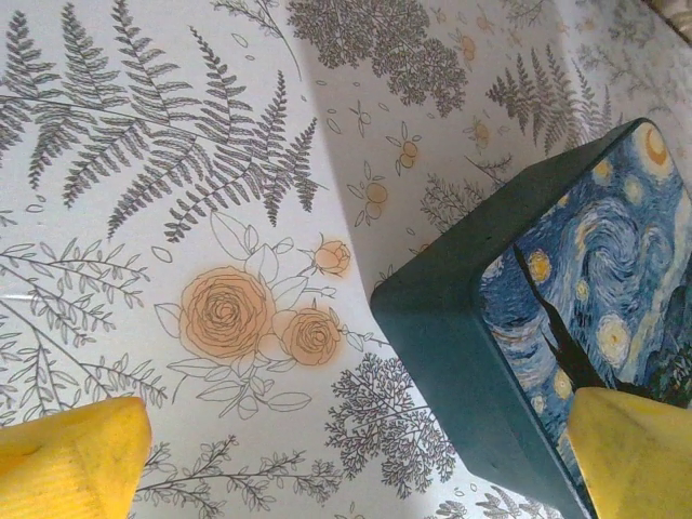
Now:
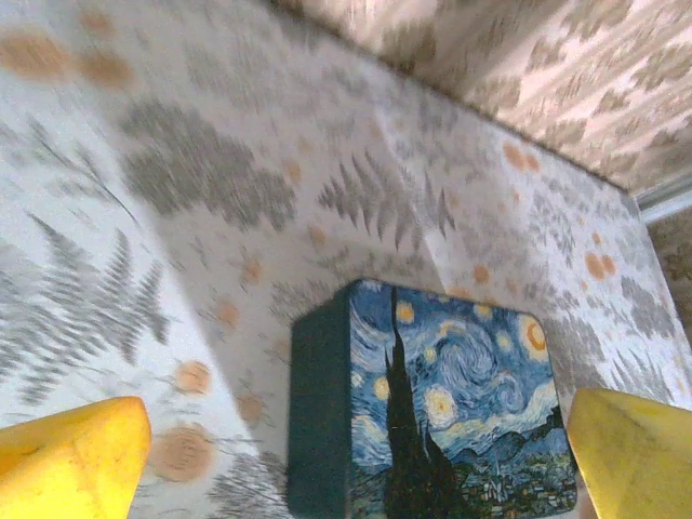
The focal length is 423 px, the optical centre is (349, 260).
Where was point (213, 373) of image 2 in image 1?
[356, 258]
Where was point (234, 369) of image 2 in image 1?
[377, 259]
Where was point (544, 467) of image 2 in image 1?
out of view
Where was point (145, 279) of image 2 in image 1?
[300, 134]
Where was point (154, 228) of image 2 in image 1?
[316, 78]
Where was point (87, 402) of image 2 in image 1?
[229, 254]
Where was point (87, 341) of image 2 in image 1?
[235, 187]
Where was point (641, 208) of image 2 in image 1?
out of view
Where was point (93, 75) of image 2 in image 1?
out of view
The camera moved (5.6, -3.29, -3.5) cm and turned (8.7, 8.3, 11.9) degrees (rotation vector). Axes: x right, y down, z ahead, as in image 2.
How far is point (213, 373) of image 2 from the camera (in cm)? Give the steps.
In image 1: (356, 258)
Lens distortion: small
Corrected for the turn = (356, 258) rotated by (-8.7, -8.3, -11.9) degrees = (301, 328)
Parallax in x = 301 - 213 = 88 px
Pixels from centre = 301 - 349 = -48 px
Depth = (focal length × move right - pixels from centre × move ahead) / parallax = (423 × 5.6 - (-48) × (-3.5)) / 88 = (2368.8 - 168) / 88 = 2200.8 / 88 = 25.0 cm
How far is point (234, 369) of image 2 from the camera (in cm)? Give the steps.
In image 1: (377, 259)
Lens distortion: small
Corrected for the turn = (377, 259) rotated by (-8.7, -8.3, -11.9) degrees = (322, 324)
Parallax in x = 322 - 234 = 88 px
Pixels from centre = 322 - 349 = -27 px
Depth = (focal length × move right - pixels from centre × move ahead) / parallax = (423 × 5.6 - (-27) × (-3.5)) / 88 = (2368.8 - 94.5) / 88 = 2274.3 / 88 = 25.8 cm
